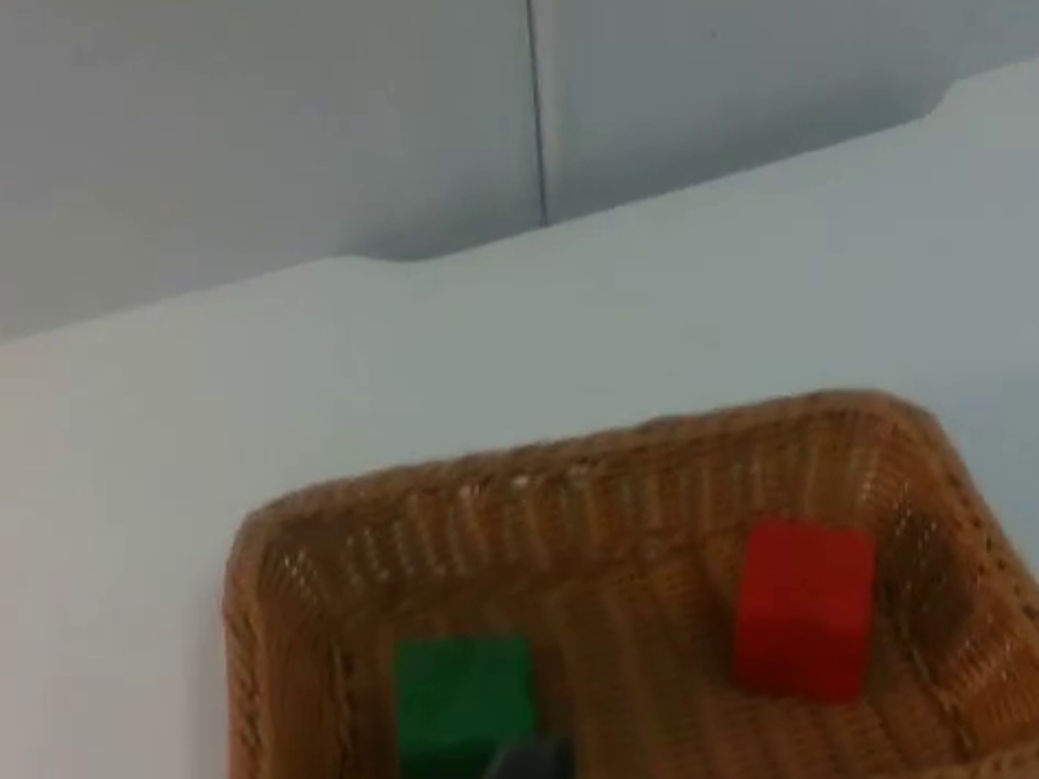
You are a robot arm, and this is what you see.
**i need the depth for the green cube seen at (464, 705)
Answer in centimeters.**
The green cube seen at (464, 705) sits about 47.2 cm away.

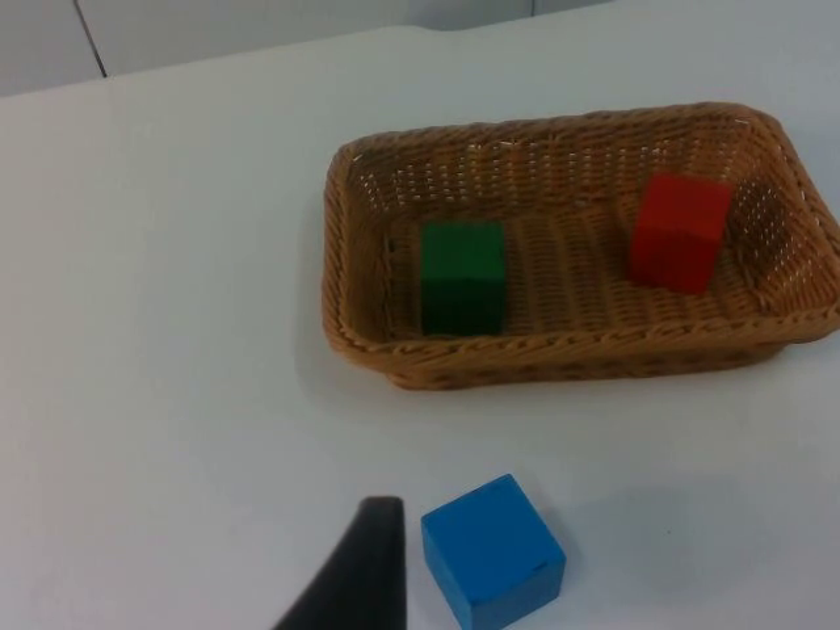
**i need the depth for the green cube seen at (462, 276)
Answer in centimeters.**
The green cube seen at (462, 276) sits about 45.7 cm away.

